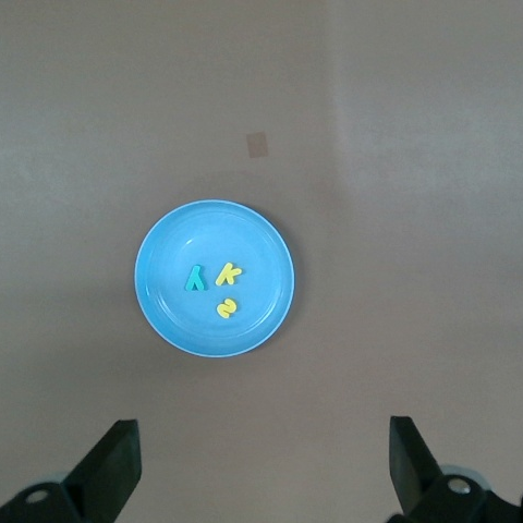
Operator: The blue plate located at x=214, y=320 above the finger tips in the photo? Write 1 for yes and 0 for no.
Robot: 1.
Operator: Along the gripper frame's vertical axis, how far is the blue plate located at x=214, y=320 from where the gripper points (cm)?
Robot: You'd move 4 cm down.
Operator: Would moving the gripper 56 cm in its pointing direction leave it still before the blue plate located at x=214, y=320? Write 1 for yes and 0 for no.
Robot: 0
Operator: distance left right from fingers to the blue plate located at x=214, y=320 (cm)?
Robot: That's 9 cm left.
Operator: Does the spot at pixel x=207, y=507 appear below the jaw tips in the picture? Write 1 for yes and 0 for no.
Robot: 1.
